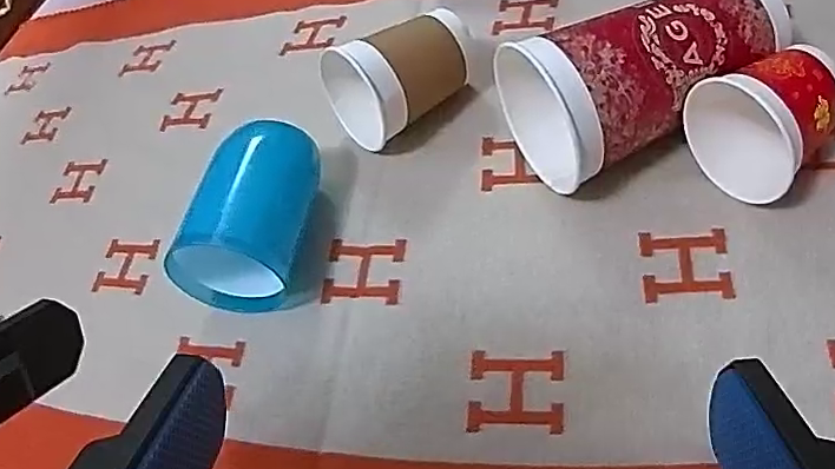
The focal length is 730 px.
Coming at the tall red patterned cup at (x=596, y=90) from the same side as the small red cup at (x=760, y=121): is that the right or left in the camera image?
right
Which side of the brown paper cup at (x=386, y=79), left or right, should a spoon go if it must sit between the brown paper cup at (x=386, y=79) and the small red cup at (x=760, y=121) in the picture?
right
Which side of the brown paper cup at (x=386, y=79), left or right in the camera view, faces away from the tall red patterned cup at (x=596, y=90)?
left
